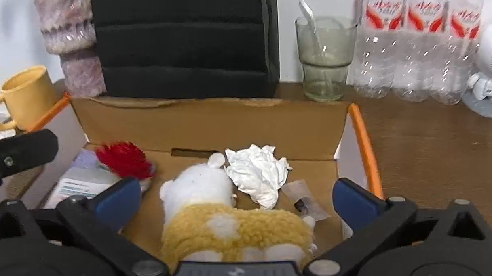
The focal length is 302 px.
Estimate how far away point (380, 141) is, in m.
0.328
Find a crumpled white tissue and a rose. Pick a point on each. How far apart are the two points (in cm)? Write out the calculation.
Crumpled white tissue: pixel (257, 173), depth ≈ 23.5 cm
Rose: pixel (124, 159), depth ≈ 25.8 cm
Difference in the image plane ≈ 12.0 cm
Depth difference = 25.8 - 23.5 = 2.3 cm
Straight-line distance = √(difference in the image plane² + depth difference²) = √(12.0² + 2.3²) = 12.2 cm
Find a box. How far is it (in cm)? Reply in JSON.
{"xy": [213, 117], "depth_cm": 30.5}
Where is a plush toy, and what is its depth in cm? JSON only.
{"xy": [229, 218], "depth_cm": 18.8}
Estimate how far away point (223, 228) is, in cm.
17.9
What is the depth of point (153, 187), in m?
0.295
